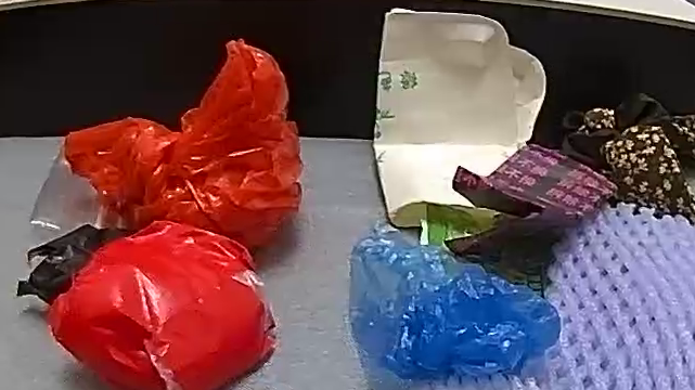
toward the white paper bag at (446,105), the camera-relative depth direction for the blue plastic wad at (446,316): farther
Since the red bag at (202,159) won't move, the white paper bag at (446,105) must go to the left in the image to meet it.
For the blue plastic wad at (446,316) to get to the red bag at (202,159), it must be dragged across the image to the left.
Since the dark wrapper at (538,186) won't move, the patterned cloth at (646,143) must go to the left in the image to meet it.
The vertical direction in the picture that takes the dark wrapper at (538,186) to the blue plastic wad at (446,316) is down.
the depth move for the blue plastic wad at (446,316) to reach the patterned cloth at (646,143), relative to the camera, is farther
